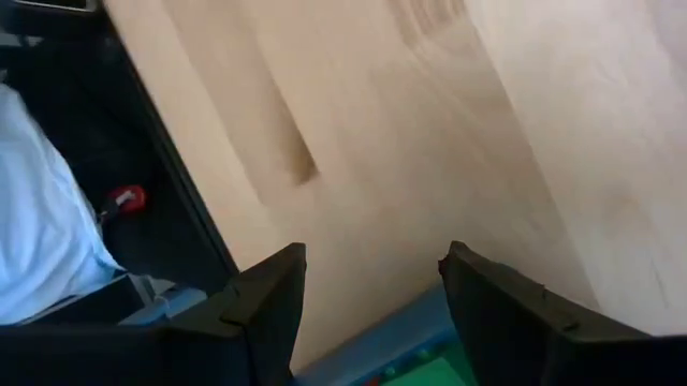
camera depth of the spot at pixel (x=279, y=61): 17.5 cm.
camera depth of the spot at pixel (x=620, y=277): 13.4 cm.
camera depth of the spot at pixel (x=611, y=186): 12.7 cm.
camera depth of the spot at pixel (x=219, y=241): 23.4 cm.
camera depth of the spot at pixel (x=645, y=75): 11.5 cm.
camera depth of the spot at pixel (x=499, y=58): 13.2 cm.
